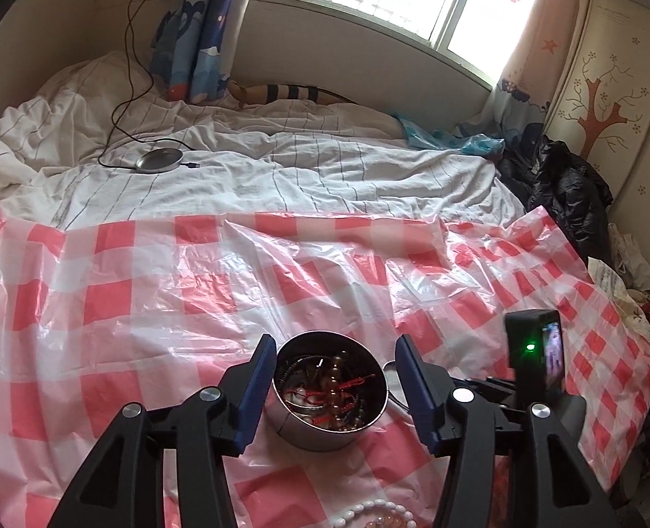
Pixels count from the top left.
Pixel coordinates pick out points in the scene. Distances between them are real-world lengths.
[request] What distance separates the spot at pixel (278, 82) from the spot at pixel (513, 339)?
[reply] I'd say 101.1 cm.
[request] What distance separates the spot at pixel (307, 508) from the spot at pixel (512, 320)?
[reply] I'd say 20.4 cm.
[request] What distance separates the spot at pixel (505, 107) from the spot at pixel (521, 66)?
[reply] I'd say 24.3 cm.
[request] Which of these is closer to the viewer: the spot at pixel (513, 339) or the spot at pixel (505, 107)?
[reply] I'd say the spot at pixel (513, 339).
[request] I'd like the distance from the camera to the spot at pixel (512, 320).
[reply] That's 15.6 cm.
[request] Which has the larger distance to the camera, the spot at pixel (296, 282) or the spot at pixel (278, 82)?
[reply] I'd go with the spot at pixel (278, 82).
